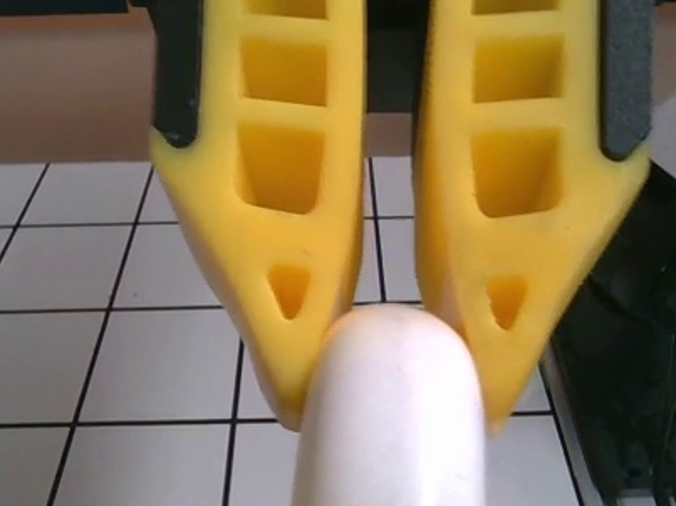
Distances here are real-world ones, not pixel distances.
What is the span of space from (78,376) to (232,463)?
12.9 cm

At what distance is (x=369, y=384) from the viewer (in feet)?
0.222

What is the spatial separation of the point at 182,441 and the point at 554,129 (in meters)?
0.360

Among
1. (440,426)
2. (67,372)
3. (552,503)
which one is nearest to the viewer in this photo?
(440,426)

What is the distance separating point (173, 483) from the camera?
1.223 ft

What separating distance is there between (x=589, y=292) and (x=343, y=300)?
350mm

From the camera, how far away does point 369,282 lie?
499mm

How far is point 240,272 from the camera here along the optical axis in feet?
0.260

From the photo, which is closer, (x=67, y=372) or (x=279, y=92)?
(x=279, y=92)

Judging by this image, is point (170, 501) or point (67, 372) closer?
point (170, 501)

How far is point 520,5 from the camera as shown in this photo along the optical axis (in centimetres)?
9.3

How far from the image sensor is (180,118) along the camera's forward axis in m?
0.082

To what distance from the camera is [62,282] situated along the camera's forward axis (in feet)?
1.652

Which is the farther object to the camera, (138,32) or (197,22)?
(138,32)

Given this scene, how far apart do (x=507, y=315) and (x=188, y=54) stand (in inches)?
2.00

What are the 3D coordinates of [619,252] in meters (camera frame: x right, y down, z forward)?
(0.147, 0.000, 0.347)

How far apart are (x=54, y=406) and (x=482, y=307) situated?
401 millimetres

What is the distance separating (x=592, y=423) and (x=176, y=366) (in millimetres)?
268

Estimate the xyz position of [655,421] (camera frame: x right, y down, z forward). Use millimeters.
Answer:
(186, 99, 380)

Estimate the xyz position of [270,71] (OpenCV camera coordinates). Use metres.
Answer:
(-0.009, -0.023, 0.087)

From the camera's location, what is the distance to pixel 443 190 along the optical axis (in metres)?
0.082

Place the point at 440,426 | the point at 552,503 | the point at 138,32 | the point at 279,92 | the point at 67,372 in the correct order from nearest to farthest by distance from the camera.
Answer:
the point at 440,426 → the point at 279,92 → the point at 552,503 → the point at 67,372 → the point at 138,32

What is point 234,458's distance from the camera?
38.6cm
